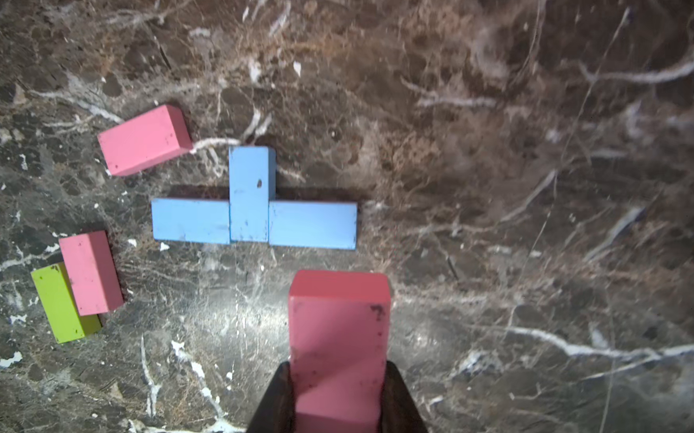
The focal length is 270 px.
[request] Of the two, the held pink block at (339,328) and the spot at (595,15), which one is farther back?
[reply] The spot at (595,15).
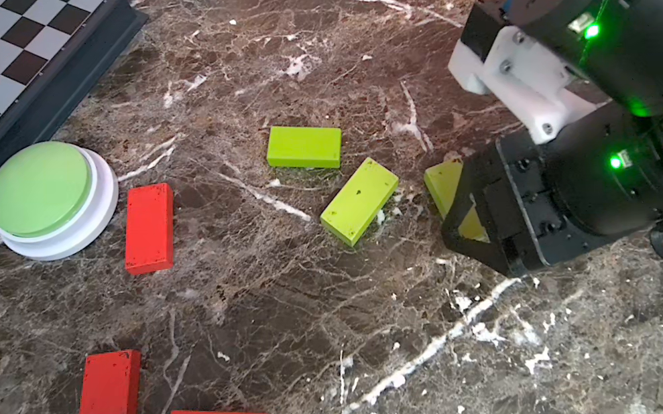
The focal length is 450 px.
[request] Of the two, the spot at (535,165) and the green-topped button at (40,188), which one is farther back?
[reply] The green-topped button at (40,188).
